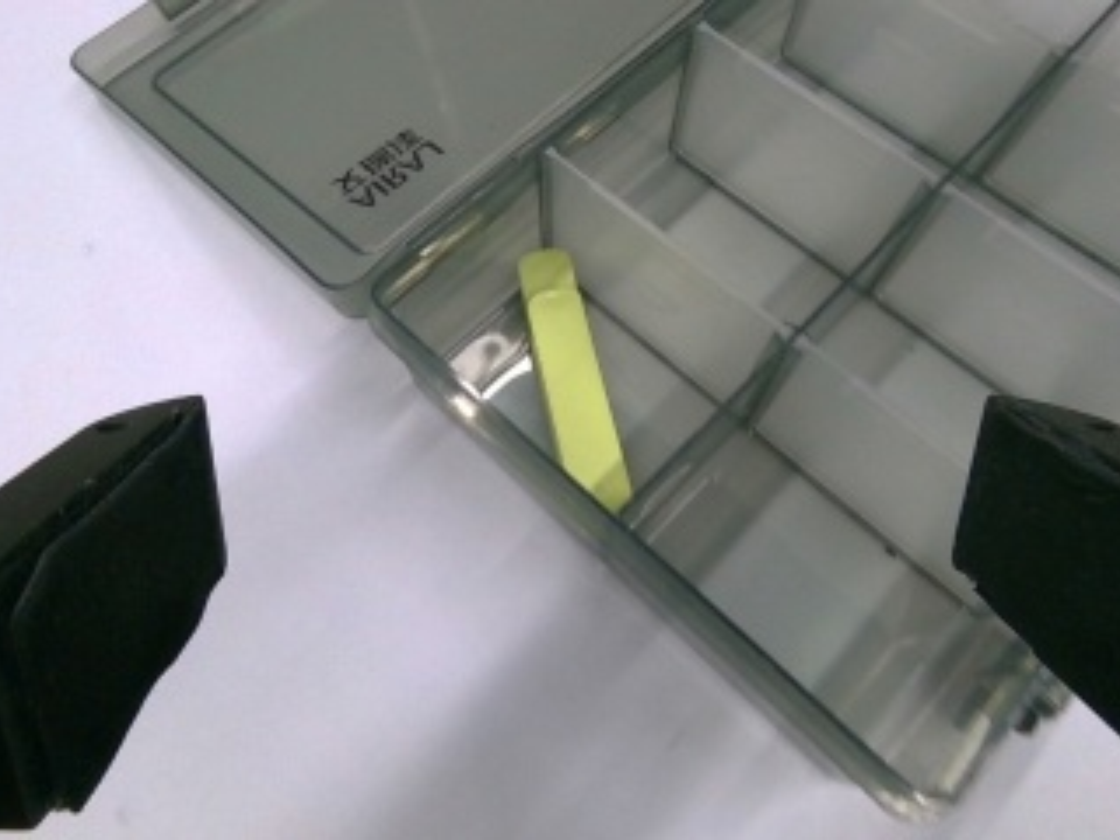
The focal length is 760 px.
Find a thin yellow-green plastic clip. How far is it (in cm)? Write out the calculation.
Position in the image: (589, 449)
Edges: (544, 389), (601, 374)
Apparent span = √((601 − 544)² + (389 − 374)²) = 59 px
Actual span ≈ 1.4 cm
Distance = focal length × actual span ÷ apparent span = 760 × 1.4 ÷ 59 = 18.0 cm
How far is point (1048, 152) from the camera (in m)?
0.18
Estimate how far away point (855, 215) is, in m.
0.17
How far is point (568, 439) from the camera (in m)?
0.17
